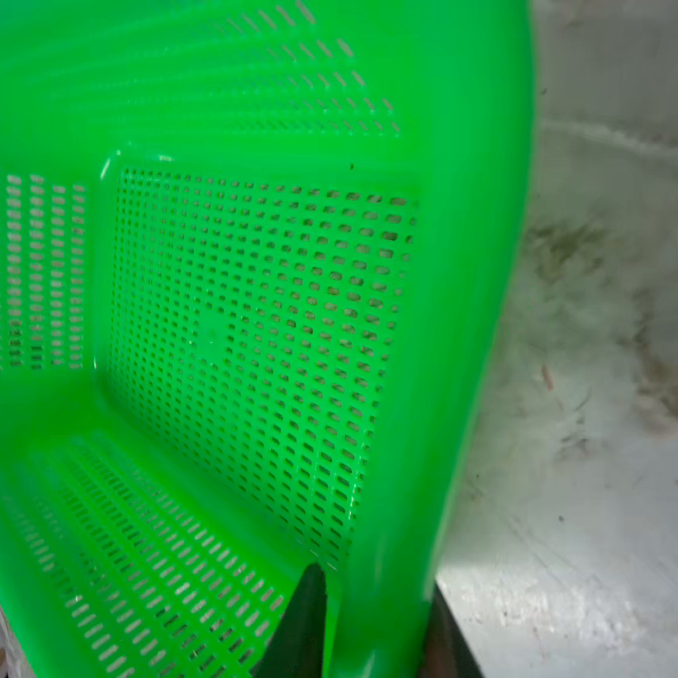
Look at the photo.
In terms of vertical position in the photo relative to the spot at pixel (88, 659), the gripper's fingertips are further up.
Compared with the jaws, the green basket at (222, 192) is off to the left.
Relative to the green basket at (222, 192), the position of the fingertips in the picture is lower.
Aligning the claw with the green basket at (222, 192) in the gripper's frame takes 8 centimeters to the left and 6 centimeters up.
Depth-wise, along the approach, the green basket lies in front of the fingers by 17 centimeters.
